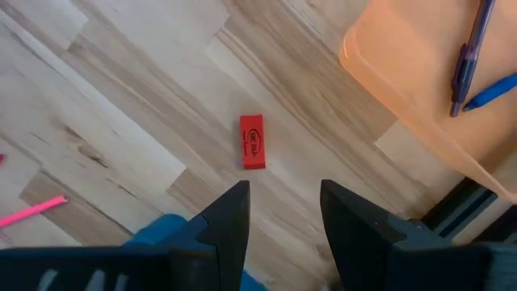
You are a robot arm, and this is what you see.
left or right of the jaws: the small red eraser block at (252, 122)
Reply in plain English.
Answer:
That's left.
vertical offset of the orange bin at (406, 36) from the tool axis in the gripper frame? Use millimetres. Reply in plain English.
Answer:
Target offset 65 millimeters up.
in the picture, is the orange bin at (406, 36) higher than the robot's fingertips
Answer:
Yes.
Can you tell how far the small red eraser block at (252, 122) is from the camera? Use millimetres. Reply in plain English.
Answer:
I'd estimate 230 millimeters.
